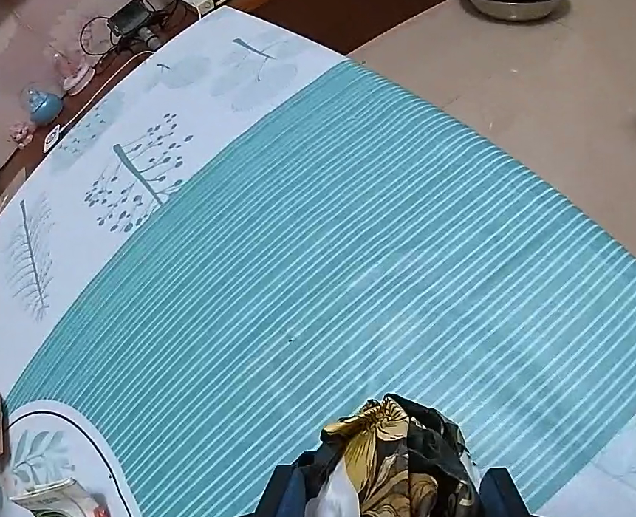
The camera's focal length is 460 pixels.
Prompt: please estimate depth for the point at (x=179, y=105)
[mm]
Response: The point at (x=179, y=105) has a depth from the camera of 309 millimetres.

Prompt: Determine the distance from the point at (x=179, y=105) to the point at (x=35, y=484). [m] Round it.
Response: Going straight from the point at (x=179, y=105) to the point at (x=35, y=484) covers 0.26 metres.

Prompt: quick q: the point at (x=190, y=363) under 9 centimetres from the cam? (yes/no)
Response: No

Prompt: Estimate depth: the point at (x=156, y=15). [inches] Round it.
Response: The point at (x=156, y=15) appears at a camera distance of 50 inches.

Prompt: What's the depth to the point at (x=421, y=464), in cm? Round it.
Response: The point at (x=421, y=464) has a depth from the camera of 9 centimetres.

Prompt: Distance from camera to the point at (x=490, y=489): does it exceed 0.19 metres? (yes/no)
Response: No

